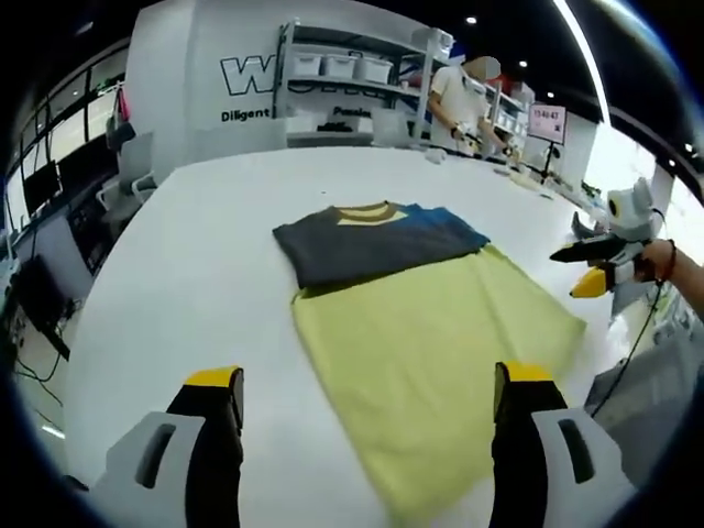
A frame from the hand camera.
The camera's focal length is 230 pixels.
How far off is point (293, 198) from whoever took this picture?
a) 31.1 inches b) 18.0 inches c) 10.4 inches
b
What's the distance from my viewpoint to point (375, 92)?
a) 94.6 inches b) 57.3 inches
a
Estimate, in the real 3D scene, the distance from the white table @ (176, 275) to the yellow template @ (440, 352).
a) 13.1 inches b) 6.0 inches
a
